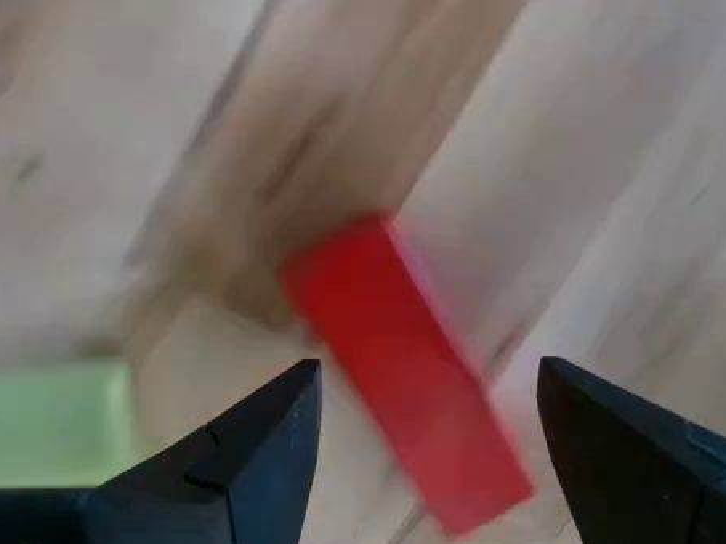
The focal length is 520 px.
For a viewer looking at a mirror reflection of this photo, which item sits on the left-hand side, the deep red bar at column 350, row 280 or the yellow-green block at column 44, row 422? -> The deep red bar.
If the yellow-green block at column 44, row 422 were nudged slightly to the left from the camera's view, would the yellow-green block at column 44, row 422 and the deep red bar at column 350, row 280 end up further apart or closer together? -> Further apart.
